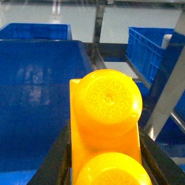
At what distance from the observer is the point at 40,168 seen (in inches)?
2.57

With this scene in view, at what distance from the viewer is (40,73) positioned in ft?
2.171

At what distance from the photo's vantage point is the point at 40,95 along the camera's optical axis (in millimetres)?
632

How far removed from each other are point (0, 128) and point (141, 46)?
28.11 inches

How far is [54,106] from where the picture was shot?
591mm

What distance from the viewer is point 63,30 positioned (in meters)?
1.013

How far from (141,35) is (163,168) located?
896mm

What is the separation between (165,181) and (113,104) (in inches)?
1.34

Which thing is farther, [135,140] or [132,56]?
[132,56]

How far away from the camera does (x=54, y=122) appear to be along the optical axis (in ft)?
1.751

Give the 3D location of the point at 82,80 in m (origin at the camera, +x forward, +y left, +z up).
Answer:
(0.075, 0.004, 0.005)

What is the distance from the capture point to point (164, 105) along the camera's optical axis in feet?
1.099

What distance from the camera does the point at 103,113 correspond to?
0.067m

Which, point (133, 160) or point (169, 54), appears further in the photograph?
point (169, 54)

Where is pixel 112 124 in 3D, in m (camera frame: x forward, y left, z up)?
(0.068, -0.007, -0.012)

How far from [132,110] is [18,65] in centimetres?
63.3

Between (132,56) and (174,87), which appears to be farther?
(132,56)

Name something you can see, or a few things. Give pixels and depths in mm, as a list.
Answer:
- orange-yellow block (106, 127): 68 mm
